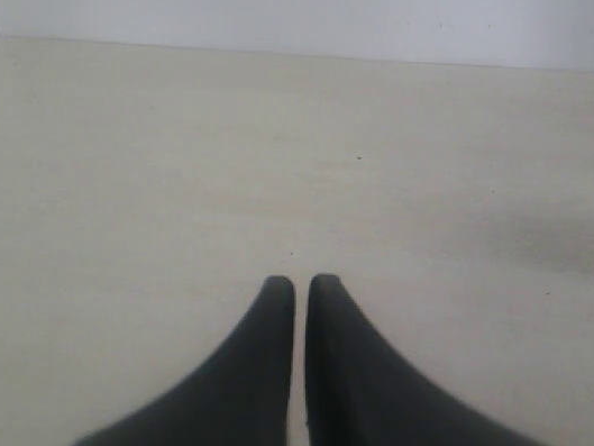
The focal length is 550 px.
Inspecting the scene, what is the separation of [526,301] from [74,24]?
2.002 ft

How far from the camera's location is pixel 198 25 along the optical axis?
0.664 m

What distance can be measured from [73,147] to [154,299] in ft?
0.708

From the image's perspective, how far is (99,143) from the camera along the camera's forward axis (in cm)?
51.1

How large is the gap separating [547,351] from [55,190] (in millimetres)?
376

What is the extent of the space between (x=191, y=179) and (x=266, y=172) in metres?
0.064

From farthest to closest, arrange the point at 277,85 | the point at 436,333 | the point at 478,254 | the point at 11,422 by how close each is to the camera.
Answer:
1. the point at 277,85
2. the point at 478,254
3. the point at 436,333
4. the point at 11,422

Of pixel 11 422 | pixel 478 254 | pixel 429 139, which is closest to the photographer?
pixel 11 422

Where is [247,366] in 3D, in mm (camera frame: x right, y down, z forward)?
(-7, 20, 79)

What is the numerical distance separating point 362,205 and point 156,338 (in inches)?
7.41

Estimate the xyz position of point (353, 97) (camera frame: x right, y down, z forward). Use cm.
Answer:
(6.1, -13.6, 58.8)

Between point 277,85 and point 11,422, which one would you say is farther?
point 277,85

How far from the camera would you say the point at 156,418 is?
6.4 cm

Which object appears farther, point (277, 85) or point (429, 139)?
point (277, 85)

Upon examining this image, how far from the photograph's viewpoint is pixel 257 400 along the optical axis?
2.71 inches

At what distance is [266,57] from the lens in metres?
0.673

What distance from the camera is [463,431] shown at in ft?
0.201

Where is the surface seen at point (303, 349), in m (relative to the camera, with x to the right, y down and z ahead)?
(0.001, 0.025, 0.113)

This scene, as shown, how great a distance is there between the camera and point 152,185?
1.504 feet

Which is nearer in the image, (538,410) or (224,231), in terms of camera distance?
(538,410)

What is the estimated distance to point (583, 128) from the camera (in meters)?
0.534

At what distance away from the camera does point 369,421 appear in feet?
0.209

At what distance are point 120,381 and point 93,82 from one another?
40.5 centimetres
